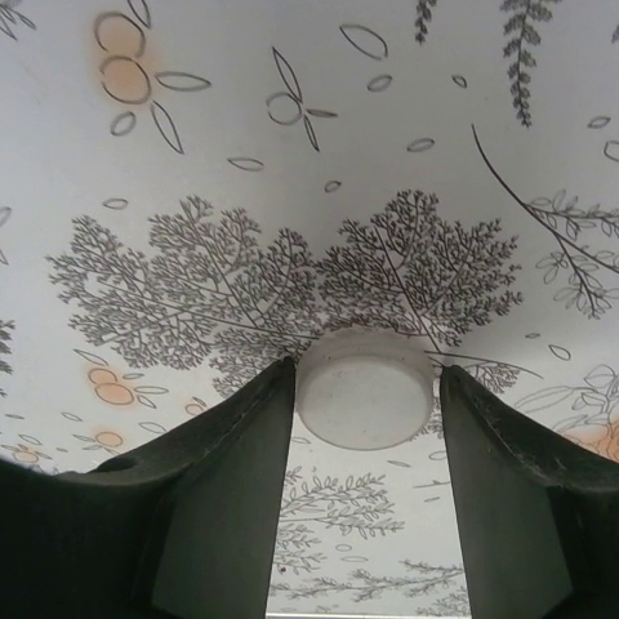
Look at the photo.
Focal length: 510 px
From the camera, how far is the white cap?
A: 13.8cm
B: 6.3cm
A

